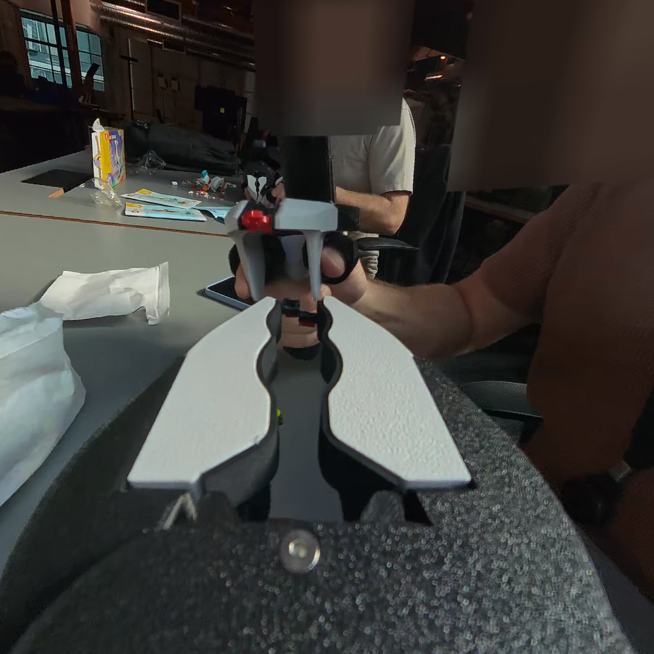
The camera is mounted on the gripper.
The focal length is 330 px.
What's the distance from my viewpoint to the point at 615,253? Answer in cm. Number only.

28

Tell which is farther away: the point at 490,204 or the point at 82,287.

point at 490,204

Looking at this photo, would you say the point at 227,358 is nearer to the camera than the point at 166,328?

Yes.

